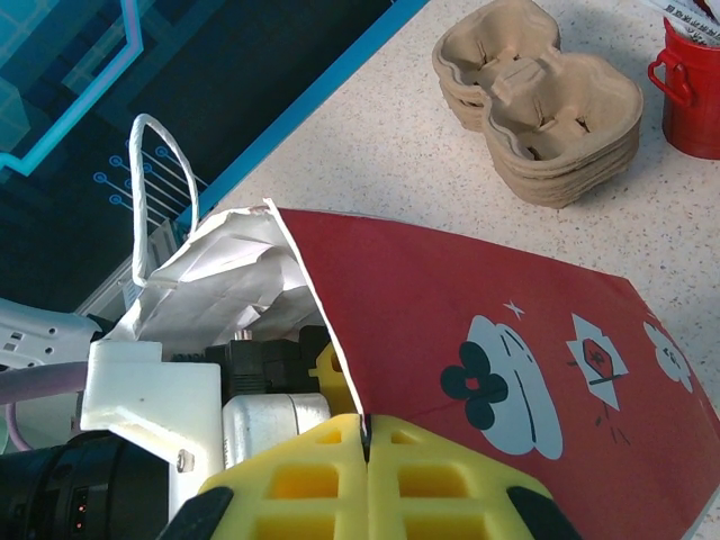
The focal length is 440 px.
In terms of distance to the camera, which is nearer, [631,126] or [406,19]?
[631,126]

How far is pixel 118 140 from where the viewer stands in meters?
0.649

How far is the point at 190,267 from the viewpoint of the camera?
5.35 inches

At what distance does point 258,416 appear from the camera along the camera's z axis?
0.099 metres

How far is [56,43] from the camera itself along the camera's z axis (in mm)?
546

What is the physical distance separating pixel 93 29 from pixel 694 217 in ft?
2.276

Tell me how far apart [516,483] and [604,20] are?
561 millimetres

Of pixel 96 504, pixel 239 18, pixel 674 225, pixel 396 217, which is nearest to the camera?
pixel 96 504

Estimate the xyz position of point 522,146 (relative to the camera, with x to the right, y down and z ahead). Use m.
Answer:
(0.130, -0.104, 0.356)

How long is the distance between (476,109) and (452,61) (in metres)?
0.065

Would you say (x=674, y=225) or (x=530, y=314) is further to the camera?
(x=674, y=225)

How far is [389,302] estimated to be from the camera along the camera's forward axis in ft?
0.362

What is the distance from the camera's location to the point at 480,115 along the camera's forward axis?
416 mm

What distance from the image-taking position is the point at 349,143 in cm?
60.1

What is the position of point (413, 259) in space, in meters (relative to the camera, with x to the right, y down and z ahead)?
(0.015, -0.004, 0.126)

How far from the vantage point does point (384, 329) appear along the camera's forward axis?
0.342ft

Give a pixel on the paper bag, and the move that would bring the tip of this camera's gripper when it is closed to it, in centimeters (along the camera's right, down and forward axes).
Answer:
[484, 339], offset (3.3, -1.6, 3.0)

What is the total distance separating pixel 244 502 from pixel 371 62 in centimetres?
68.9
